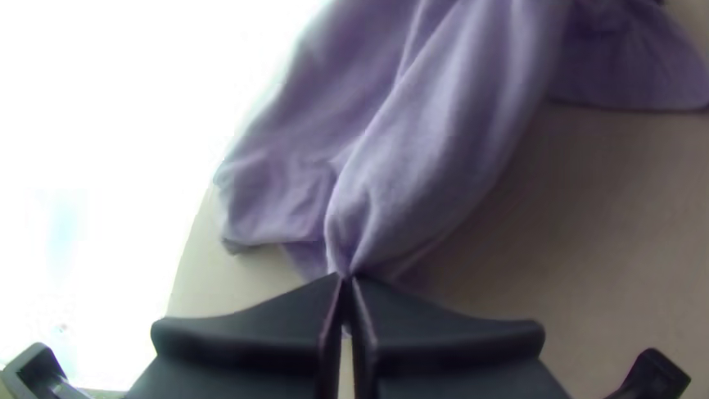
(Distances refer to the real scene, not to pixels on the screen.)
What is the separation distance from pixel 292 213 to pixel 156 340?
0.509ft

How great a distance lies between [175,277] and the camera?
14.23 inches

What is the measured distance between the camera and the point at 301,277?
21.0 cm

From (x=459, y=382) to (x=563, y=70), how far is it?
0.183 meters

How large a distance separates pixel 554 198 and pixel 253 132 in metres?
0.217

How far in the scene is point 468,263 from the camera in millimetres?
150

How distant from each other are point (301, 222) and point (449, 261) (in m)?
0.097

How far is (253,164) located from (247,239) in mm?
60

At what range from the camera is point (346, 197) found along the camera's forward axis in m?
0.111

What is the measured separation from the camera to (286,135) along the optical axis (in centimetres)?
20.2

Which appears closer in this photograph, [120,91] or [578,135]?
[578,135]

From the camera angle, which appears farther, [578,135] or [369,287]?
[578,135]

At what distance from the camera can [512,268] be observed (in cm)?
13.5

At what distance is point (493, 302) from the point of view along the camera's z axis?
0.442 ft

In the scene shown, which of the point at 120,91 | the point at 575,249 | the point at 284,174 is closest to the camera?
the point at 575,249

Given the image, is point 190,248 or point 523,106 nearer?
point 523,106

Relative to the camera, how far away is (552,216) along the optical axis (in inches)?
5.06

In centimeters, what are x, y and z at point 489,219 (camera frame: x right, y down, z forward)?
(7.8, 1.1, 14.9)

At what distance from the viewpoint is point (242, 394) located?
3.3cm

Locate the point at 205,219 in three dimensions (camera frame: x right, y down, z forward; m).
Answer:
(-0.198, 0.025, 0.337)

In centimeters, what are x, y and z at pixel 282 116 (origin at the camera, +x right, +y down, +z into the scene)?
(-5.4, -6.3, 20.2)

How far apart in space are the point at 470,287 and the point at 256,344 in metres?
0.137

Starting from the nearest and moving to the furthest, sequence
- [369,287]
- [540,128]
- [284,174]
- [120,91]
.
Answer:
1. [369,287]
2. [540,128]
3. [284,174]
4. [120,91]
